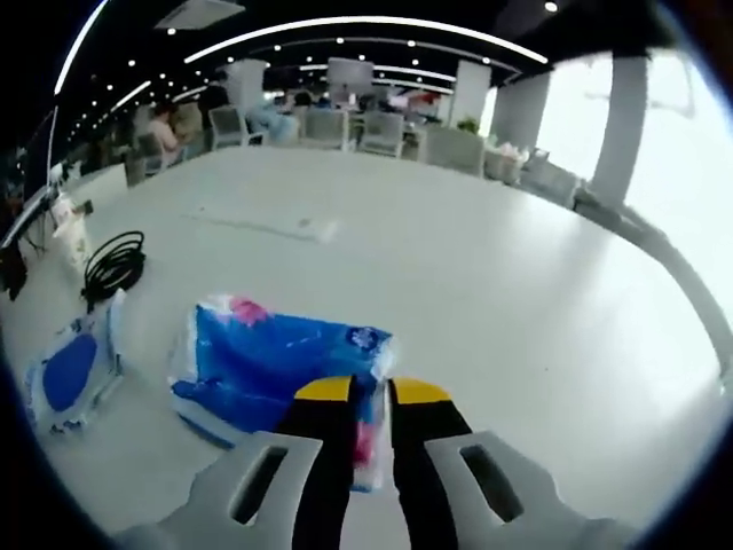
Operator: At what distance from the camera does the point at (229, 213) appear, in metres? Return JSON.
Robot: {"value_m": 0.317}
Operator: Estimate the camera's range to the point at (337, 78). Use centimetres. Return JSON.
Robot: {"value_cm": 227.3}
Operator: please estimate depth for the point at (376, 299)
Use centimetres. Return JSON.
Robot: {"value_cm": 21.1}
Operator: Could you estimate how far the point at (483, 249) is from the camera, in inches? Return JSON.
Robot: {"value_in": 12.3}
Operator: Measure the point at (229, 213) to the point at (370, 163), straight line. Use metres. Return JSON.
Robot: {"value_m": 0.443}
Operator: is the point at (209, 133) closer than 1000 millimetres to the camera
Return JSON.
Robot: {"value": false}
